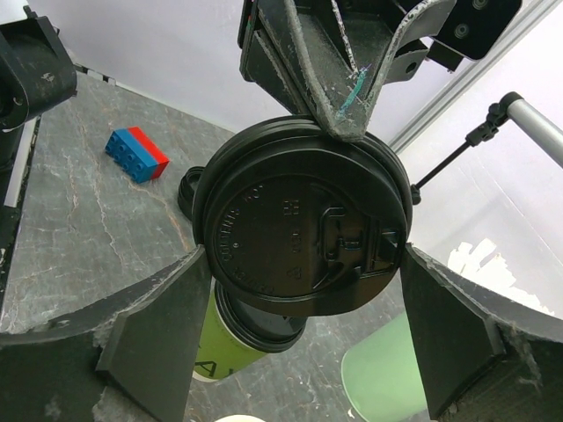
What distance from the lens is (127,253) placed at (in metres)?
0.415

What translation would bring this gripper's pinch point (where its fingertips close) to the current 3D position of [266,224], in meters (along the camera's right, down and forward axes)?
(-0.015, -0.012, -0.007)

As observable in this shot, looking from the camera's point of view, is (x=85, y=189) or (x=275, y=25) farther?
(x=85, y=189)

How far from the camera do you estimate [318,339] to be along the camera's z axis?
1.636 feet

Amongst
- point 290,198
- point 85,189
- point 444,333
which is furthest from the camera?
point 85,189

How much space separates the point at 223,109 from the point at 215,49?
4.83 inches

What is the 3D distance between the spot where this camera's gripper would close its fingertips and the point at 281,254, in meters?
0.010

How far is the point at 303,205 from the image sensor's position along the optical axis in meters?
0.139

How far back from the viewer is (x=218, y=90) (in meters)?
0.730

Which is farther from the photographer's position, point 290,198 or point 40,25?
point 40,25

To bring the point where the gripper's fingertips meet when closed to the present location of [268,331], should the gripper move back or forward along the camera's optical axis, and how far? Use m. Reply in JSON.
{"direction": "forward", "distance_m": 0.152}

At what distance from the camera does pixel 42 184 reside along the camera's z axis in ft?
1.348

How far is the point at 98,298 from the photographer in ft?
1.198

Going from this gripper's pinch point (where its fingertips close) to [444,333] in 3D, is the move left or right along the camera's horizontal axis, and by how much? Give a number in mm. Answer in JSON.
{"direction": "right", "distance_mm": 34}

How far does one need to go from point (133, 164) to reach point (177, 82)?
0.917 ft

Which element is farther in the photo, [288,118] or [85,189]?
[85,189]

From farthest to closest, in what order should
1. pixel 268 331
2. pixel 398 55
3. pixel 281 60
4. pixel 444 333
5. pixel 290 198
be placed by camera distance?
pixel 268 331, pixel 398 55, pixel 281 60, pixel 290 198, pixel 444 333

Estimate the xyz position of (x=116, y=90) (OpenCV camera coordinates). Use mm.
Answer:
(-247, -182, 591)

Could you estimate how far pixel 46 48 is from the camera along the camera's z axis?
32.3 cm

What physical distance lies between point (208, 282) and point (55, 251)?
29.1 cm

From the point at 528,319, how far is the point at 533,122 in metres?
0.548

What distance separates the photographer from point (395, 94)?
33.10 inches

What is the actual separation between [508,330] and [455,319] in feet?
0.075

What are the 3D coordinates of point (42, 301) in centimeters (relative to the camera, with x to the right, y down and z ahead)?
(-20.2, 7.6, 33.5)

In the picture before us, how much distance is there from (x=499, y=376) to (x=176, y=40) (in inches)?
27.18

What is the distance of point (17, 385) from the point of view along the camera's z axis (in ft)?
0.181

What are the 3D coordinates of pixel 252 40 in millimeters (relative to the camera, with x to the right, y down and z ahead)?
(-13, -80, 180)
